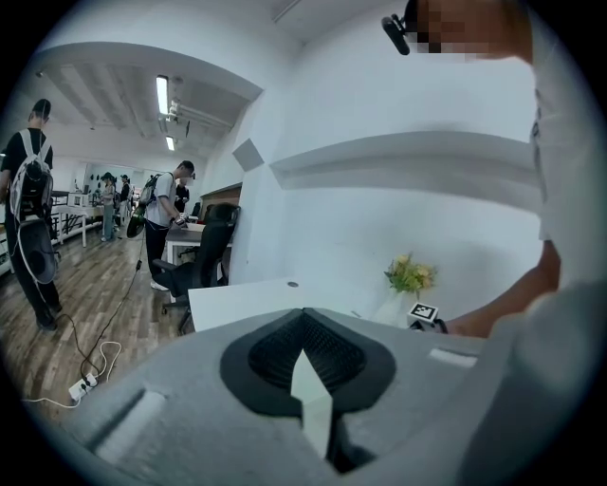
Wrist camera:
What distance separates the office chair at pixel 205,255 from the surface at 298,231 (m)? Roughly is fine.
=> Straight line: 0.70m.
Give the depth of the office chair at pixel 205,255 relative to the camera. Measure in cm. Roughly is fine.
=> It's roughly 91cm from the lens.
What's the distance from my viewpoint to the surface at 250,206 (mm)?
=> 1010mm from the camera.
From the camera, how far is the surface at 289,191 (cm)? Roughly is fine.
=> 99cm or so.
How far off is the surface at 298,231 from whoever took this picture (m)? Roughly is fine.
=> 0.91m from the camera.
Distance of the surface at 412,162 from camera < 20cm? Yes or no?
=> no
